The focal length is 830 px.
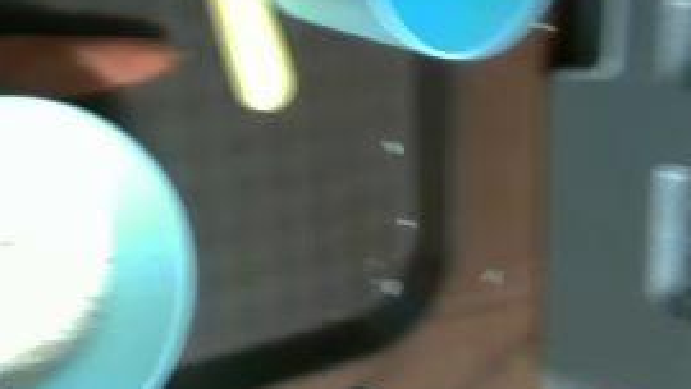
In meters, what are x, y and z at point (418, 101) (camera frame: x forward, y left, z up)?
(0.361, -0.029, 0.039)

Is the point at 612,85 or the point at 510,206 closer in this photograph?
the point at 612,85

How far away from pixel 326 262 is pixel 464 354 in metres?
0.098

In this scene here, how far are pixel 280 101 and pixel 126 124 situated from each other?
0.063m

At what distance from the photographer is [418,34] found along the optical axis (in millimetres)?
261

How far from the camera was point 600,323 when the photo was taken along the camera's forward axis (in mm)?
408

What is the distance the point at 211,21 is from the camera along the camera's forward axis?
298 mm

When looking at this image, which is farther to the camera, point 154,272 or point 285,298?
point 285,298

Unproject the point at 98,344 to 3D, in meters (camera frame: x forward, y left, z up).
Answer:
(0.274, 0.083, -0.051)

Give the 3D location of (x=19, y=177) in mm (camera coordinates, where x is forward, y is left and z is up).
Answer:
(255, 105, 5)

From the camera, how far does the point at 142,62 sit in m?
0.273

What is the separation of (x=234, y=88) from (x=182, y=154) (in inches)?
1.25

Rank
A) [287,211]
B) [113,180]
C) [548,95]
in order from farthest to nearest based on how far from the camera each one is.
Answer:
1. [548,95]
2. [287,211]
3. [113,180]

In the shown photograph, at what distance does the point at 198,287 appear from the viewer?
318 millimetres

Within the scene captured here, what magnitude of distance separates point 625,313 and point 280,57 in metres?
0.193

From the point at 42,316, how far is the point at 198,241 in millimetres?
68

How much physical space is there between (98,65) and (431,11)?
0.109m

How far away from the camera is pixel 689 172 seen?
366mm

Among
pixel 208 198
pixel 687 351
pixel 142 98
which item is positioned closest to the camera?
pixel 142 98

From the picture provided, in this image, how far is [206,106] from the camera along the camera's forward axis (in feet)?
0.998

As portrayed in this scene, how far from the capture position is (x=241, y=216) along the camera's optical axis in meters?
0.323

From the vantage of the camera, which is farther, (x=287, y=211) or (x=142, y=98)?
(x=287, y=211)

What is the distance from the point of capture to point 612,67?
379 mm
